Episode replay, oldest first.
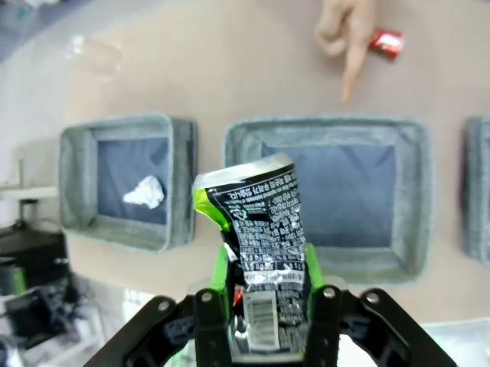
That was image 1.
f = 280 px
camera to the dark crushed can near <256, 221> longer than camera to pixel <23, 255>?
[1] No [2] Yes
[1]

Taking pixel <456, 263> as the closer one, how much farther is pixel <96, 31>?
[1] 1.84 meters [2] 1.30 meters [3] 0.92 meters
[2]

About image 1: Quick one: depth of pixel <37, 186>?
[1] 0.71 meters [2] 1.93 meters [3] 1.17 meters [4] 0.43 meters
[2]

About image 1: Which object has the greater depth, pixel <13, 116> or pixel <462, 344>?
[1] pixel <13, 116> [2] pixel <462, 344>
[1]

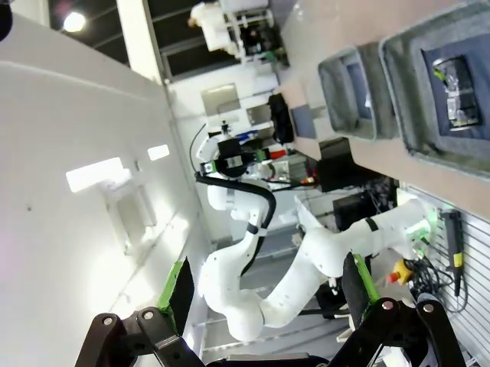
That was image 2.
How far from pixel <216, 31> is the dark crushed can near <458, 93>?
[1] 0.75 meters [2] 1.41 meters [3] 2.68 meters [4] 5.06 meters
[4]

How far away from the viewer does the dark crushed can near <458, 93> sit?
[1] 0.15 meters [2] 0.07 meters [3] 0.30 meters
[3]

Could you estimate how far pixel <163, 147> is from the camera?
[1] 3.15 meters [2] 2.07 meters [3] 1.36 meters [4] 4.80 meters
[4]

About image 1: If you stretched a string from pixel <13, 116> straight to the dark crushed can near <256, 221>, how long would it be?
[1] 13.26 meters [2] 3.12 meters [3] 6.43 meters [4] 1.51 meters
[2]

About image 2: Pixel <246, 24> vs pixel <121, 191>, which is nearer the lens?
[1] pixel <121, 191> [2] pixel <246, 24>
[1]

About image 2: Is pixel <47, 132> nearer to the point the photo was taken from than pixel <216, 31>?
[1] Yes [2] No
[1]

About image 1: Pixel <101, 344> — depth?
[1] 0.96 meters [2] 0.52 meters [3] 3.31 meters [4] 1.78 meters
[4]

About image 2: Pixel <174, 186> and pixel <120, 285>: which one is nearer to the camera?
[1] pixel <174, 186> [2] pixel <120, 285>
[2]

